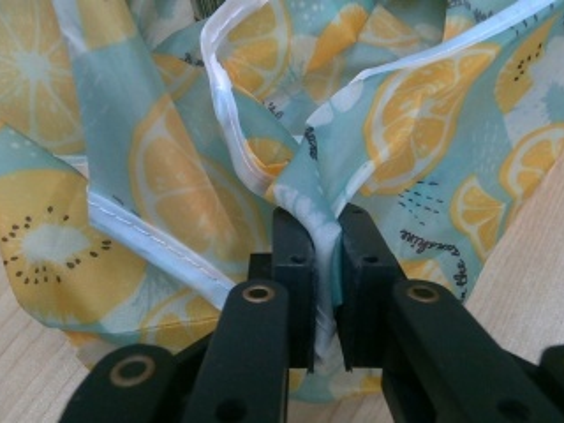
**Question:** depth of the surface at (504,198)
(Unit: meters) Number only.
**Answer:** 0.130

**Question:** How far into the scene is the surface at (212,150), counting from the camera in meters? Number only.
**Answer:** 0.133

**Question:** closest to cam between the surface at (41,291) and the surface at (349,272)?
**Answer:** surface at (349,272)

